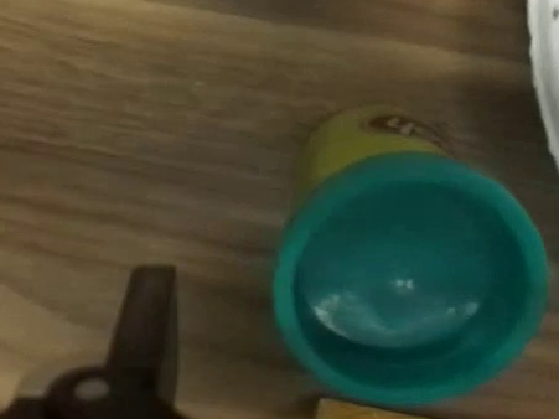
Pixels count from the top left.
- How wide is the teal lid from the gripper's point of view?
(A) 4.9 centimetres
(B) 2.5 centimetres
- (A)
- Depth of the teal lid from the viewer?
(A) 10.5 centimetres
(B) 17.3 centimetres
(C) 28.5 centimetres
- (B)
